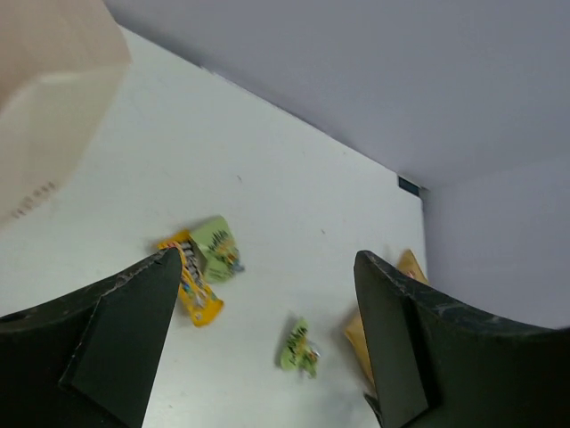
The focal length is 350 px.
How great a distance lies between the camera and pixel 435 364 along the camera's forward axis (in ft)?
0.233

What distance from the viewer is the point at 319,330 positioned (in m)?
0.629

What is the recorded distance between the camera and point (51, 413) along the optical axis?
0.234ft

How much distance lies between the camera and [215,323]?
50.4cm

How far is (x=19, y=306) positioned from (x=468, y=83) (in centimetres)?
71.1

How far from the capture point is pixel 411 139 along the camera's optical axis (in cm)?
76.2

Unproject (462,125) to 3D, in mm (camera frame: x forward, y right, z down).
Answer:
(698, 371, -185)

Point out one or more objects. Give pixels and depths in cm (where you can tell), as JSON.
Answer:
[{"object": "yellow packet", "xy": [198, 292], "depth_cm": 46.6}, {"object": "chip bag", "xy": [358, 334]}]

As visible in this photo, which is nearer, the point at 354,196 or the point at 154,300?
the point at 154,300

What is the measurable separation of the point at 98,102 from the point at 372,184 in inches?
26.93

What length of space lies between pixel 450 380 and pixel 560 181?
93.4 cm

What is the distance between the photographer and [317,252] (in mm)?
666

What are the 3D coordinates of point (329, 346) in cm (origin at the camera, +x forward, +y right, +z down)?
(63.6, 9.3, 23.5)

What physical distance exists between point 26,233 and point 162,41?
35.0cm

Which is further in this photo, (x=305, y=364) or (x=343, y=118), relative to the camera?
(x=343, y=118)

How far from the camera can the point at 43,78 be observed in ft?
0.602

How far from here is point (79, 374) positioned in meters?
0.077
